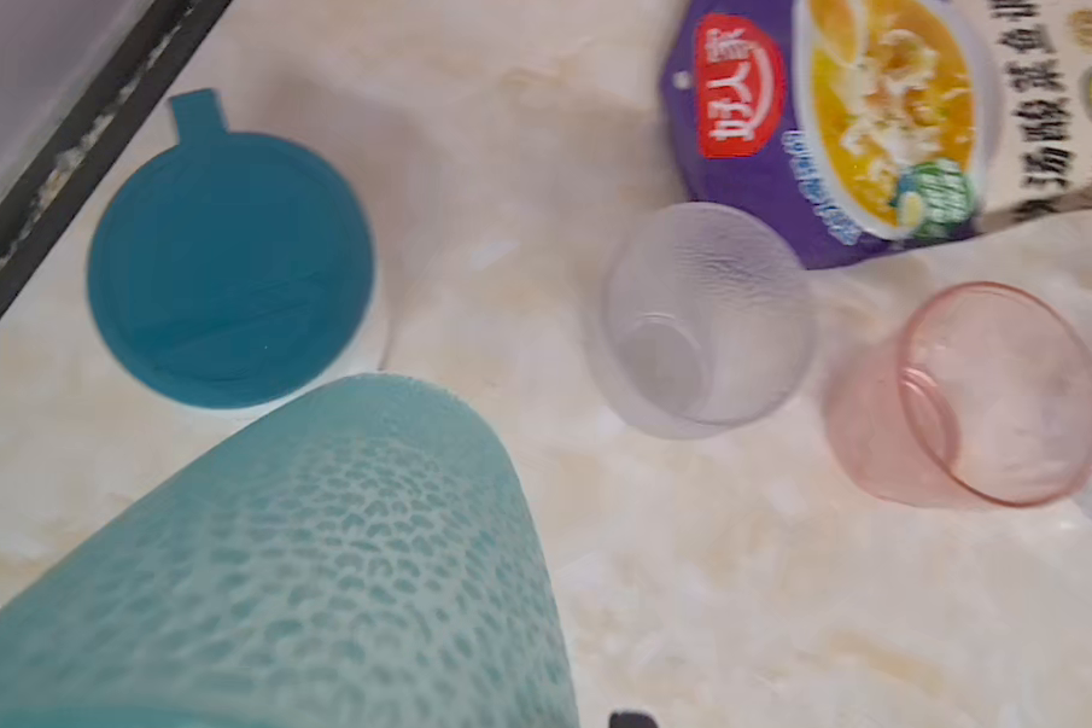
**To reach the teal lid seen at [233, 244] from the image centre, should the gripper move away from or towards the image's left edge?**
towards

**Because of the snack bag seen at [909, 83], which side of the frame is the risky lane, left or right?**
right

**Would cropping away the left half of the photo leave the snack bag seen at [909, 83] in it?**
yes

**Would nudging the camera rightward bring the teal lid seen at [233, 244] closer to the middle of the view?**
no

